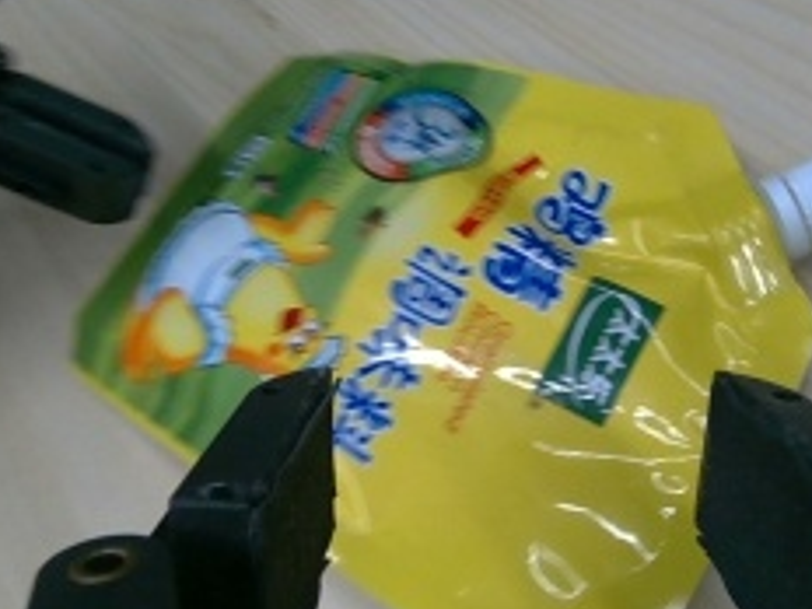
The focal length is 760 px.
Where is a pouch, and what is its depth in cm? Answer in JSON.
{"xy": [491, 299], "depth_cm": 19.3}
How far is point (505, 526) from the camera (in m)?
0.17
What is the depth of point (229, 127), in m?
0.26
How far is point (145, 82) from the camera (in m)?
0.31
